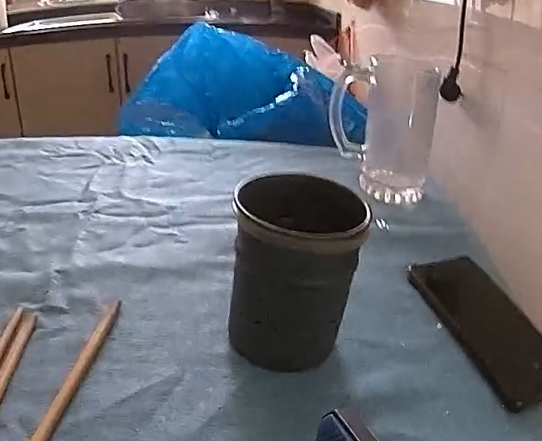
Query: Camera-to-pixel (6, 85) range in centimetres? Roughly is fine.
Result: 142 centimeters.
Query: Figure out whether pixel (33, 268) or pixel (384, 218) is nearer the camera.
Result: Pixel (33, 268).
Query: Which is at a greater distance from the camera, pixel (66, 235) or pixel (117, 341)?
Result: Pixel (66, 235).
